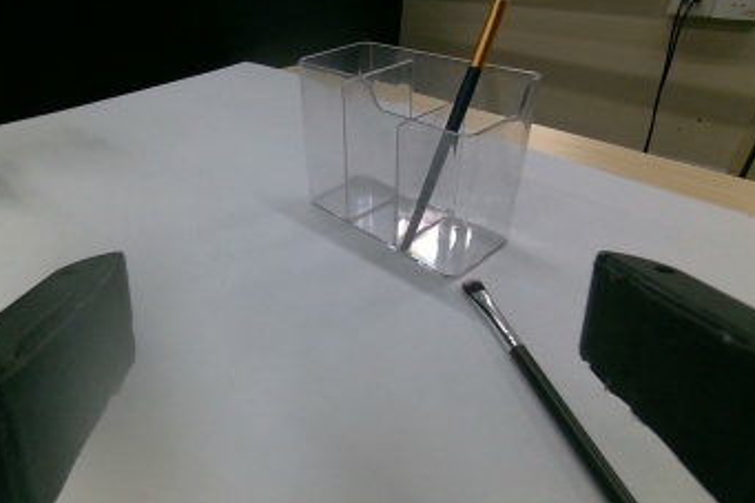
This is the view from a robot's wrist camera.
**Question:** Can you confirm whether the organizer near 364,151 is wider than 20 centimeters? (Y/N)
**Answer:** N

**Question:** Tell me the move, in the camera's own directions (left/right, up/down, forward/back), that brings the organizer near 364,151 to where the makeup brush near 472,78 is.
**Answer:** 6 centimeters to the right / 4 centimeters up / 2 centimeters back

